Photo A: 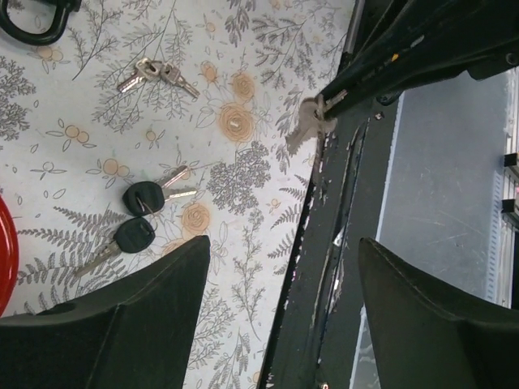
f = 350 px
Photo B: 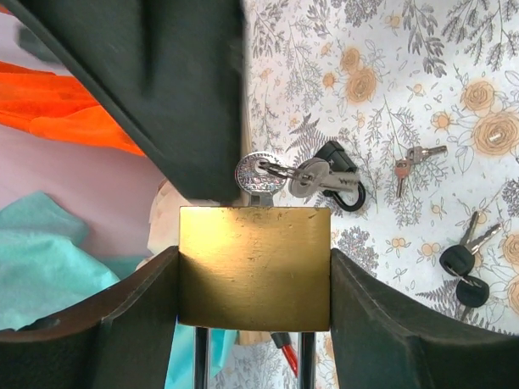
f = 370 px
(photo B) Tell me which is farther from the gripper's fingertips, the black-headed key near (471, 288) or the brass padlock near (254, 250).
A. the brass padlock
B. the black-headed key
B
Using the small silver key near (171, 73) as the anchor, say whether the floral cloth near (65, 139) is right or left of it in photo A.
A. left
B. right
A
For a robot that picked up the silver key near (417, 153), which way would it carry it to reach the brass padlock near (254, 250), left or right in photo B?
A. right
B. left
B
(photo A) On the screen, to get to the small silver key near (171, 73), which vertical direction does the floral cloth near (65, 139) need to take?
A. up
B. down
A
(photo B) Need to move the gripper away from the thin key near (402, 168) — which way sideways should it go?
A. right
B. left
B
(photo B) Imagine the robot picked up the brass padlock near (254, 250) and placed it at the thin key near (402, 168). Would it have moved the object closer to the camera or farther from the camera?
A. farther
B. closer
A
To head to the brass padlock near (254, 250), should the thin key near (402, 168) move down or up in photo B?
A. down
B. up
A
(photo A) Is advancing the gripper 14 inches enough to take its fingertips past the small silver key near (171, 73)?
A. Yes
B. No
A
